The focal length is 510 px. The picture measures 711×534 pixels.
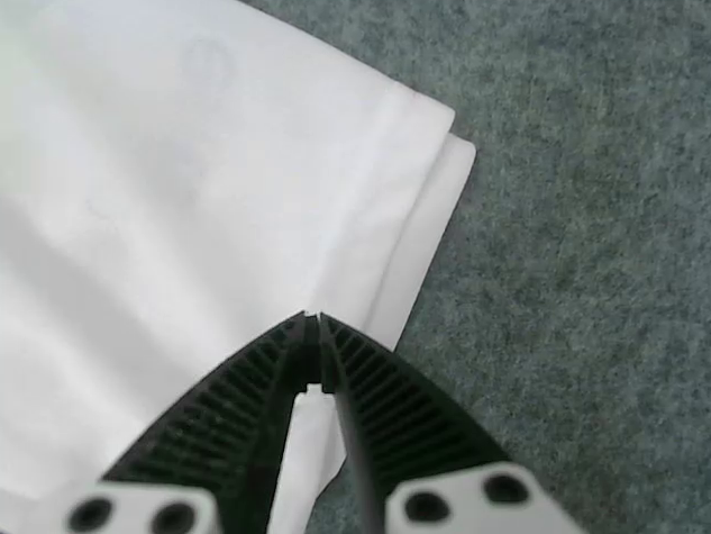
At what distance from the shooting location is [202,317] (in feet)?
0.45

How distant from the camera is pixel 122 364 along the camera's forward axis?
13.4 centimetres

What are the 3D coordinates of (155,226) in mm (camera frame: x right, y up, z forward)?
(-53, 11, 133)

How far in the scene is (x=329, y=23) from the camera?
0.14 meters

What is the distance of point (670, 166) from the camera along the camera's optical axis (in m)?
0.16

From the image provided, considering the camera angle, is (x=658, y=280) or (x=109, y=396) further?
(x=658, y=280)

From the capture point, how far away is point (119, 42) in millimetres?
128

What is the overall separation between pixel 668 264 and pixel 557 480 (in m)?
0.08

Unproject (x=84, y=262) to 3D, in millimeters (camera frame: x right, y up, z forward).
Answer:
(-69, 1, 129)

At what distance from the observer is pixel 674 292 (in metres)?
0.16

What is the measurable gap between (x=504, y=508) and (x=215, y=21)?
0.13 metres

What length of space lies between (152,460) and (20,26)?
112 mm

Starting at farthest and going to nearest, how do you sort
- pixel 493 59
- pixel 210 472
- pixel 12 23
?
pixel 493 59 > pixel 12 23 > pixel 210 472

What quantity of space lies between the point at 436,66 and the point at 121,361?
0.388ft

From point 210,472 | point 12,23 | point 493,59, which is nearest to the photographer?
point 210,472

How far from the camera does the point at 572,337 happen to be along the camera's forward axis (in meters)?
0.16

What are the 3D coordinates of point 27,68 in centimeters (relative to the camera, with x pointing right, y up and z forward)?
(-8.2, 4.9, 12.5)

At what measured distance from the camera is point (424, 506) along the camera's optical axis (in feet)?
0.24

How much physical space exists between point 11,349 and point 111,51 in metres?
0.08

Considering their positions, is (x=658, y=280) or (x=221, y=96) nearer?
(x=221, y=96)

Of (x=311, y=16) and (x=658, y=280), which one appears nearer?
(x=311, y=16)

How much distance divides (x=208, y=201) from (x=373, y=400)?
0.238 ft

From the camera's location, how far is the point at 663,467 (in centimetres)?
16.8
